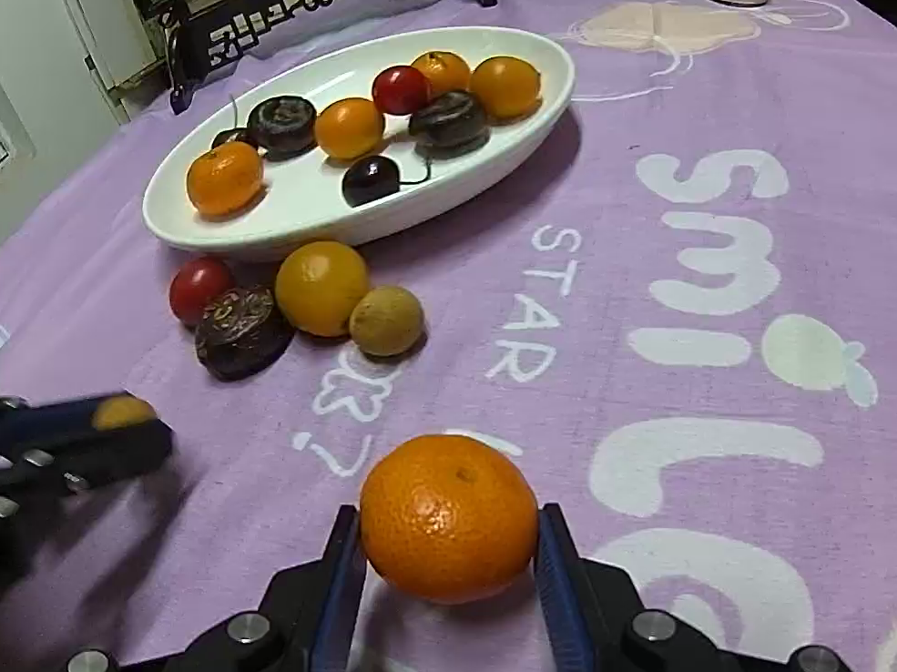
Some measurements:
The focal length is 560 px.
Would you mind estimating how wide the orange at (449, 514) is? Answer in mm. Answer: 35 millimeters
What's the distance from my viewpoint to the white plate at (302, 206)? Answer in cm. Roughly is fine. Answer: 27 centimeters
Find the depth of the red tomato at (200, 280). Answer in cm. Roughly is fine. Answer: 22 centimeters
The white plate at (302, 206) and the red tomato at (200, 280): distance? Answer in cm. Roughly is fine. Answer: 8 centimeters
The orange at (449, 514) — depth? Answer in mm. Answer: 103 millimeters
